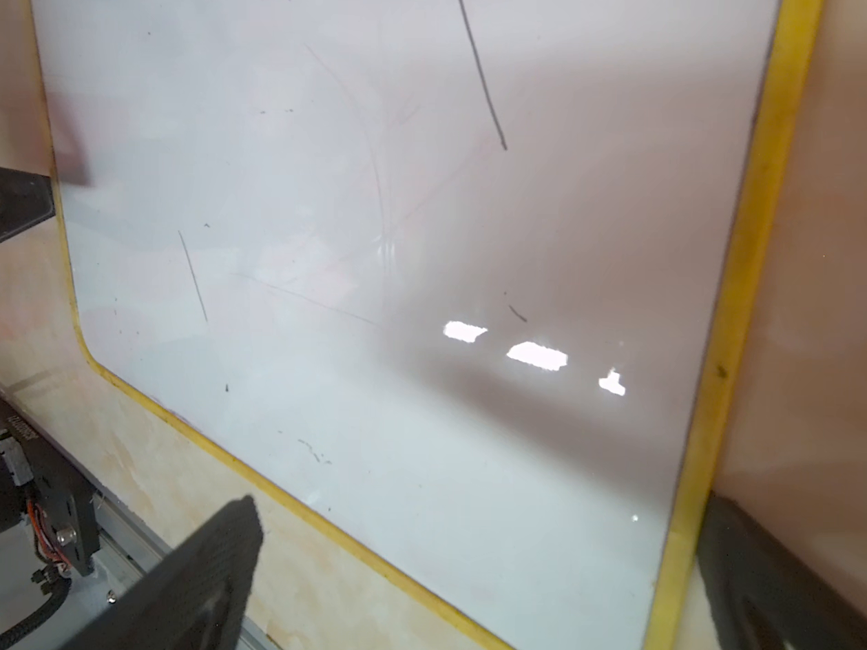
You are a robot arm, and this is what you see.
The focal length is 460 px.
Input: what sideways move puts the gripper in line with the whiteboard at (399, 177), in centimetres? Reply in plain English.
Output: With respect to the gripper tips, the lateral displacement of the whiteboard at (399, 177) is 1.8cm left.
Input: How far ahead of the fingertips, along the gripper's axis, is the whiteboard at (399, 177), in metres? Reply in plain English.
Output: The approach depth from the fingertips to the whiteboard at (399, 177) is about 0.049m.
